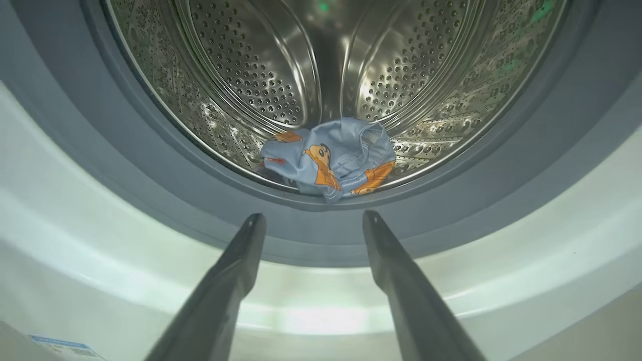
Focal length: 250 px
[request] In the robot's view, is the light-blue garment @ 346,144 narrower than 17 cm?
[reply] yes
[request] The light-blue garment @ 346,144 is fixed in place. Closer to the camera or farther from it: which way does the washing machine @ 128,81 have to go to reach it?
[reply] farther
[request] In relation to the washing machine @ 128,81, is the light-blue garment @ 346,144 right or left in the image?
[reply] right
